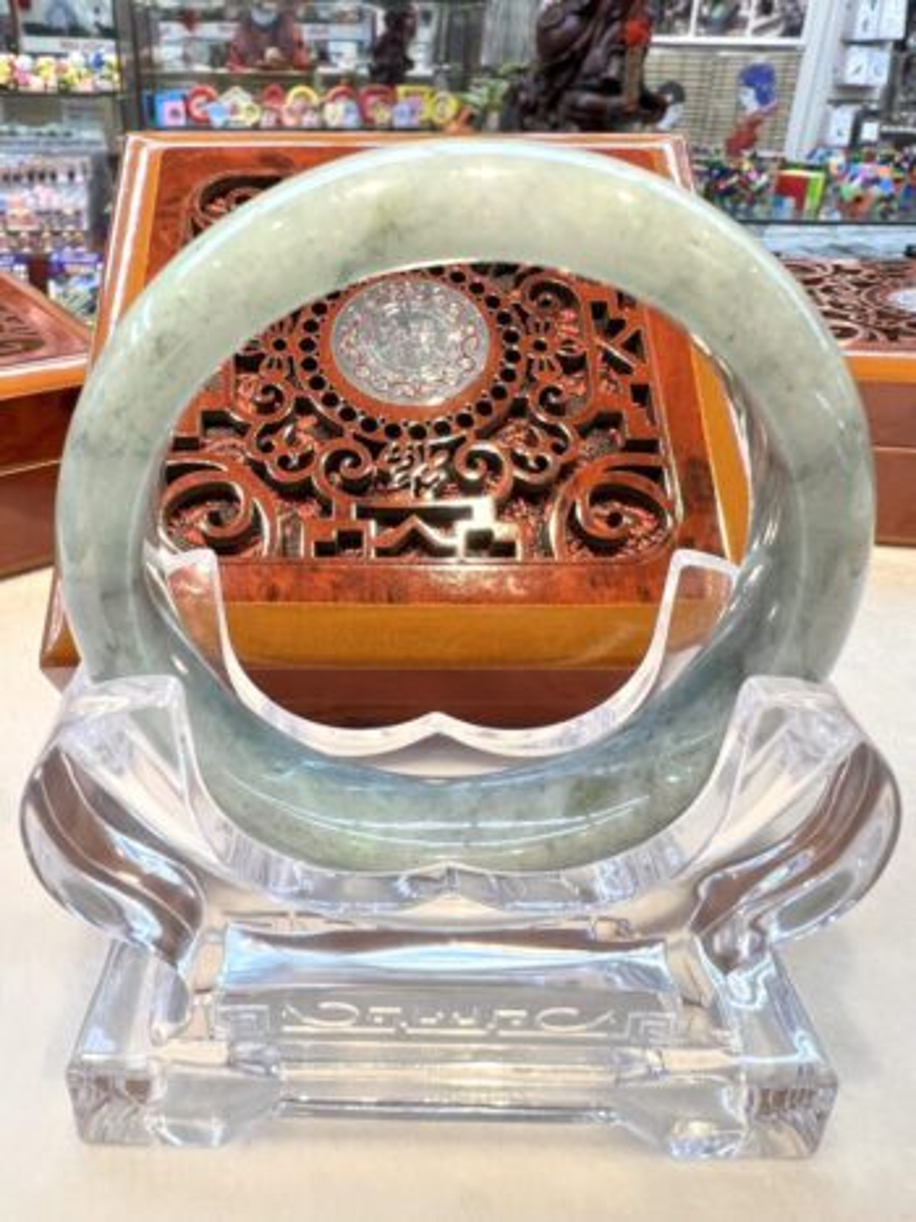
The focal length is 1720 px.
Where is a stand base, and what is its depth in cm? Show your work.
Pixel: (451, 1037)
Edges: (85, 1032), (817, 1047)
Size in pixels = √((817 - 85)² + (1047 - 1032)²) = 732 px
True size ≈ 7.2 cm
Distance from the camera = focal length · true size / size in pixels = 1720 · 7.2 / 732 = 16.9 cm
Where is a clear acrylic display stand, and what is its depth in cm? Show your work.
Pixel: (456, 938)
Edges: (79, 914), (872, 883)
Size in pixels = √((872 - 79)² + (914 - 883)²) = 794 px
True size ≈ 7.8 cm
Distance from the camera = focal length · true size / size in pixels = 1720 · 7.8 / 794 = 16.9 cm
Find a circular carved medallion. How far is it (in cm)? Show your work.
Pixel: (409, 341)
Edges: (333, 333), (488, 349)
Size in pixels = √((488 - 333)² + (349 - 333)²) = 156 px
True size ≈ 2.0 cm
Distance from the camera = focal length · true size / size in pixels = 1720 · 2.0 / 156 = 22.1 cm
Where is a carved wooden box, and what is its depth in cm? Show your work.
Pixel: (433, 461)
Edges: (113, 268), (658, 597)
Size in pixels = √((658 - 113)² + (597 - 268)²) = 637 px
True size ≈ 8.1 cm
Distance from the camera = focal length · true size / size in pixels = 1720 · 8.1 / 637 = 21.9 cm
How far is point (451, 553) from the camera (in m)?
0.212
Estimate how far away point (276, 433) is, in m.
0.222
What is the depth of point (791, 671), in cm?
16.5
